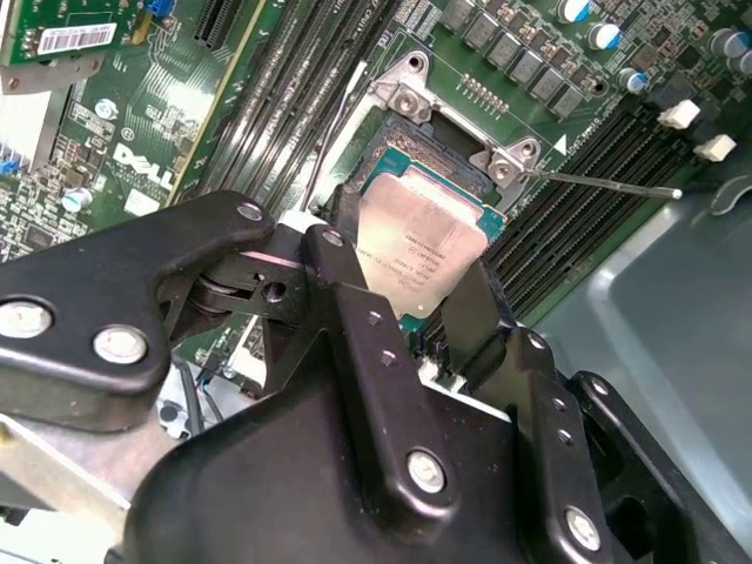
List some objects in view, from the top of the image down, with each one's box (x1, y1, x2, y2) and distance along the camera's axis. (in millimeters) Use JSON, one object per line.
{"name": "green motherboard", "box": [0, 0, 752, 322], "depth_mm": 182}
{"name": "silver metal heatsink", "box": [0, 90, 66, 174], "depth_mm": 182}

